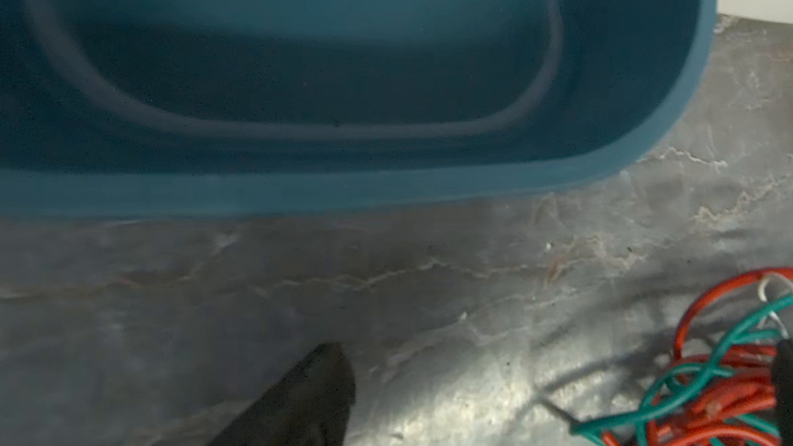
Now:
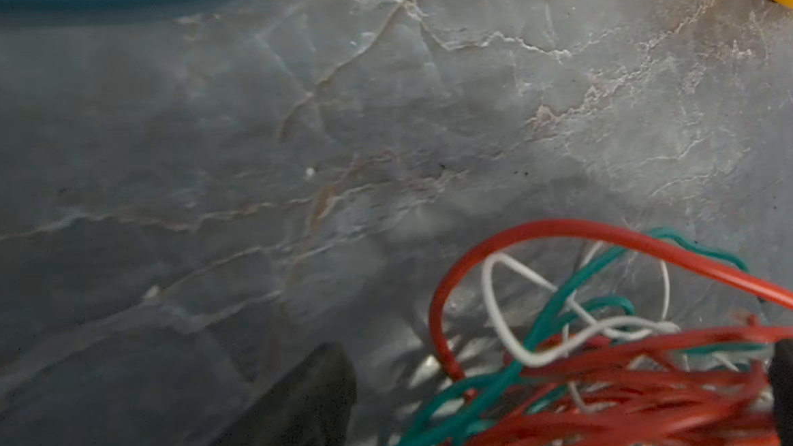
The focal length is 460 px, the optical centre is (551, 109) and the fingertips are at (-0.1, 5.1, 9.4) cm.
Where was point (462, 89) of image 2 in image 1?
[645, 191]
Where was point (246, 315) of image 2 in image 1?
[509, 340]
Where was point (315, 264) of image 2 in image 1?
[548, 311]
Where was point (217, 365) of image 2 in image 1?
[492, 369]
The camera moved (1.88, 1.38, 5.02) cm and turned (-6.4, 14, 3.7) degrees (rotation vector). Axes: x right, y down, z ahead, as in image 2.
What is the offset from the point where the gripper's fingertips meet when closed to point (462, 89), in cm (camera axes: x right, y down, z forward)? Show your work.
Same point in image 1: (645, 191)
Lens distortion: small
With the camera's turn undone = (645, 191) rotated by (6.4, -14, -3.7) degrees = (534, 135)
Disparity in x = 534 − 462 = 72 px
Pixels from centre = 534 − 551 = -17 px
Depth = (focal length × move right − pixels from centre × move ahead) ÷ disparity = (460 × 1.88 − (-17) × 5.02) ÷ 72 = (864.8 − (-85.34)) ÷ 72 = 950.14 ÷ 72 = 13.2 cm
Right of the camera = (x − centre x) × depth ÷ focal length = (462 − 551) × 13.2 ÷ 460 = -2.6 cm
Down from the camera = (y − centre y) × depth ÷ focal length = (89 − 109) × 13.2 ÷ 460 = -0.6 cm
Offset = (right, down, depth) − fingertips = (-2.6, -0.6, 13.2) − (-0.1, 5.1, 9.4) = (-2.5, -5.7, 3.8) cm
Would closing now pinch that exact spot? no
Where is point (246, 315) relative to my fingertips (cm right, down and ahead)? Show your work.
Same point in image 1: (509, 340)
Lens distortion: small
With the camera's turn undone = (509, 340) rotated by (6.4, -14, -3.7) degrees = (410, 294)
Disparity in x = 410 − 246 = 164 px
Pixels from centre = 410 − 551 = -141 px
Depth = (focal length × move right − pixels from centre × move ahead) ÷ disparity = (460 × 1.88 − (-141) × 5.02) ÷ 164 = (864.8 − (-707.82)) ÷ 164 = 1572.62 ÷ 164 = 9.6 cm
Right of the camera ≈ -6.4 cm
Down from the camera ≈ 4.0 cm
Offset = (right, down, depth) − fingertips = (-6.4, 4.0, 9.6) − (-0.1, 5.1, 9.4) = (-6.3, -1.1, 0.2) cm
Would closing now pinch that exact spot? no
